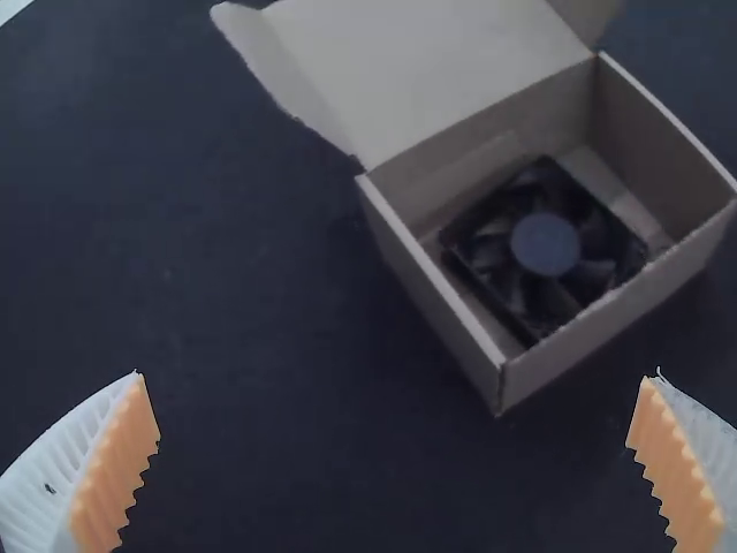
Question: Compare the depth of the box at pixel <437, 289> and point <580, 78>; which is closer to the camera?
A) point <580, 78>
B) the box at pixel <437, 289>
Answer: B

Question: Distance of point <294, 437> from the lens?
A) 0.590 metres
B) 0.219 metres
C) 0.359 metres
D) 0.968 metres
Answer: C

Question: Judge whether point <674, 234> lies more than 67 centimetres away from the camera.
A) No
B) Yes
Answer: A

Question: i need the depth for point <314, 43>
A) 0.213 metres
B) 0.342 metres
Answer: B

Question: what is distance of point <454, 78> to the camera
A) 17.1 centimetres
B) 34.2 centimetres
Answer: B

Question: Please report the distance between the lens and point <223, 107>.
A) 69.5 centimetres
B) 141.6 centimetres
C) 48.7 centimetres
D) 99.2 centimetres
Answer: C

